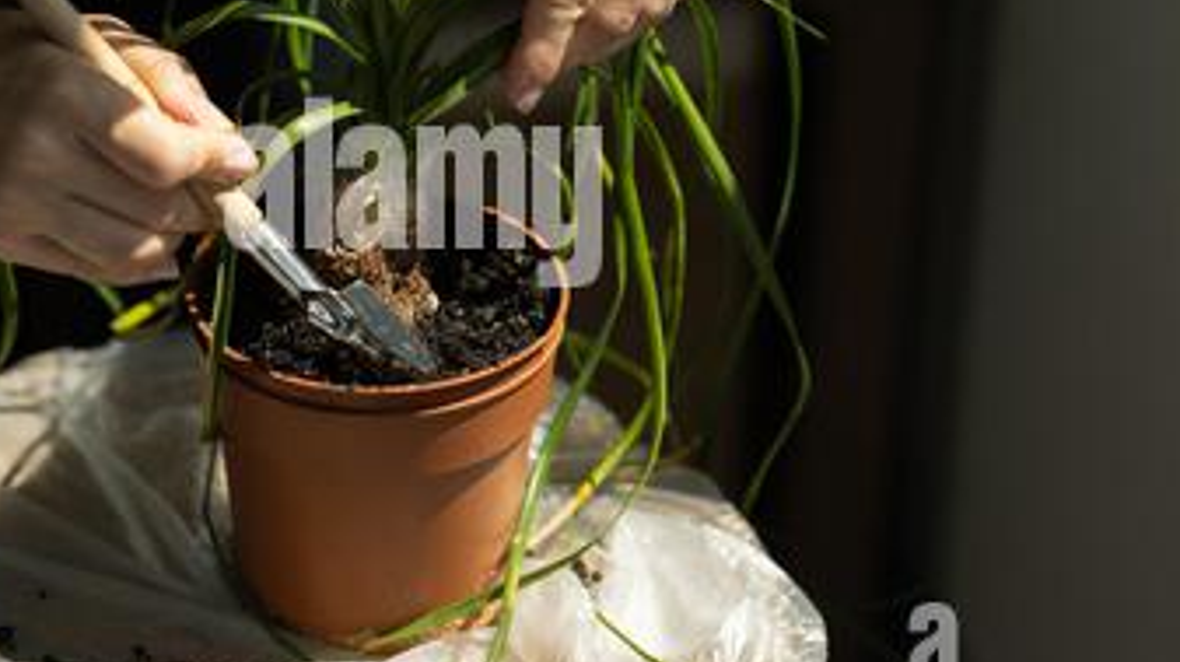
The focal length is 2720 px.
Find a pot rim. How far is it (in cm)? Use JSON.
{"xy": [393, 387], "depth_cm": 94.0}
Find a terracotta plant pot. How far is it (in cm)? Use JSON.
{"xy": [376, 485], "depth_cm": 96.8}
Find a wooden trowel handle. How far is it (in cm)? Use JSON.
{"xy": [61, 22], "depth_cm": 87.6}
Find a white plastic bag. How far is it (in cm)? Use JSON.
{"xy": [159, 625], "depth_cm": 104.3}
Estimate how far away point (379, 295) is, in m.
0.971
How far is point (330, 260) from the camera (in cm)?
97.2
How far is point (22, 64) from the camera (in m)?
0.891
